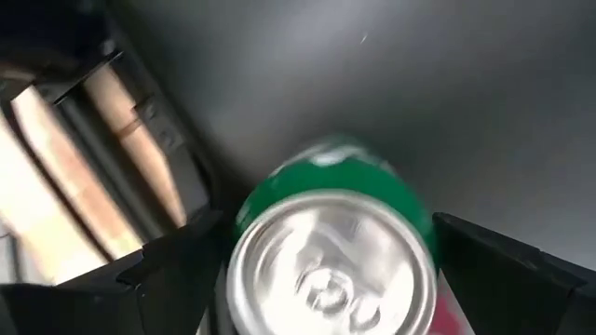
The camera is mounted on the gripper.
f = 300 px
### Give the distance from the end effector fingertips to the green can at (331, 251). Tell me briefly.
The straight-line distance between the gripper tips and the green can at (331, 251) is 28 millimetres.

